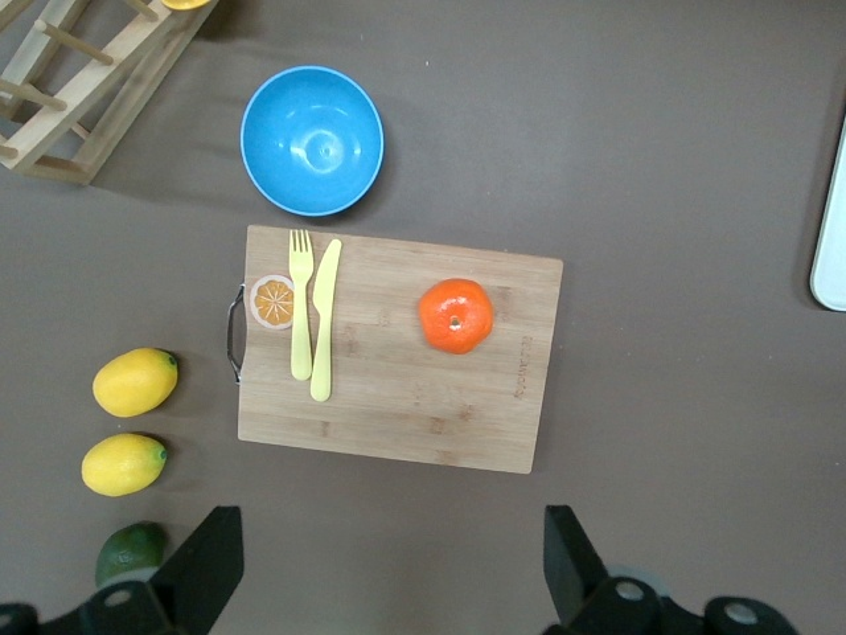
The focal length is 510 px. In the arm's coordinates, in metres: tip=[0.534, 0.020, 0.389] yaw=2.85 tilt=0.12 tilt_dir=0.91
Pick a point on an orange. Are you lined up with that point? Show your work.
Orange: pixel (456, 310)
Where the gripper would land: (430, 320)
Error right in the picture ~ 0.024 m
Error up in the picture ~ 0.009 m
Picture right, in the arm's axes = (cos(yaw), sin(yaw)) = (cos(2.85), sin(2.85)) = (-0.958, 0.287)
Picture up, in the arm's axes = (-sin(yaw), cos(yaw)) = (-0.287, -0.958)
Move = error right * picture right + error up * picture up = 0.024 * (-0.958, 0.287) + 0.009 * (-0.287, -0.958) = (-0.026, -0.002) m
New position = tip + move = (0.534, 0.020) + (-0.026, -0.002) = (0.508, 0.018) m
Distance to move = sqrt((-0.026)**2 + (-0.002)**2) = 0.026 m
Lined up (within 0.02 m)? 0.026 >= 0.02, so no
